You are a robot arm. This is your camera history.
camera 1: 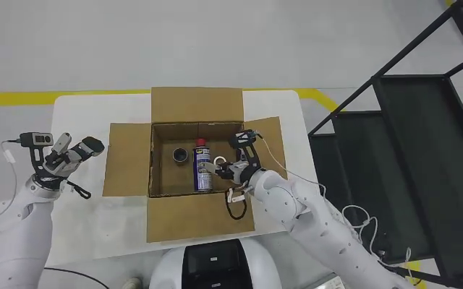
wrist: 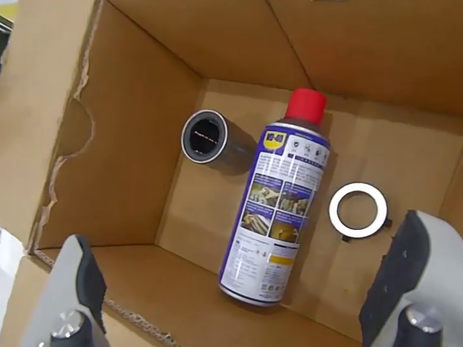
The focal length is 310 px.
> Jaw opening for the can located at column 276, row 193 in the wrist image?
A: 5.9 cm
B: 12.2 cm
A: 5.9 cm
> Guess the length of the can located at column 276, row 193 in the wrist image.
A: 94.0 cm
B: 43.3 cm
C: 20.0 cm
C: 20.0 cm
